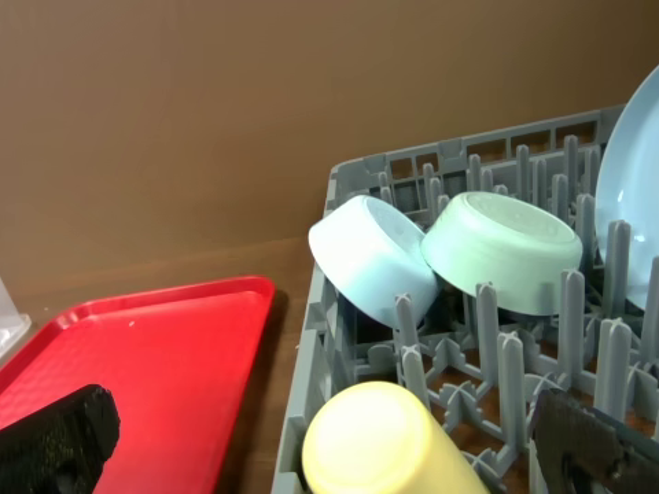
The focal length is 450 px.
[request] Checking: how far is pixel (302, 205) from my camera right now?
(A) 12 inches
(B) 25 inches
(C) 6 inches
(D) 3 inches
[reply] (B) 25 inches
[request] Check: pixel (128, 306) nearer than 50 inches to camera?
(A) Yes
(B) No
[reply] (A) Yes
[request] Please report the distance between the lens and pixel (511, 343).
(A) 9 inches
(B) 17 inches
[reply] (A) 9 inches
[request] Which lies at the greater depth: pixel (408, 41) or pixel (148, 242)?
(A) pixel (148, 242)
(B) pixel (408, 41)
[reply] (A) pixel (148, 242)
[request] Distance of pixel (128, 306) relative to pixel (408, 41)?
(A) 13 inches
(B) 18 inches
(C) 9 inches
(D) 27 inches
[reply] (B) 18 inches
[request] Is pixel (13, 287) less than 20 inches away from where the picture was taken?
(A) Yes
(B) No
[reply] (B) No
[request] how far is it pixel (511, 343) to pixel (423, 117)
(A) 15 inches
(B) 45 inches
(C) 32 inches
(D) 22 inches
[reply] (A) 15 inches
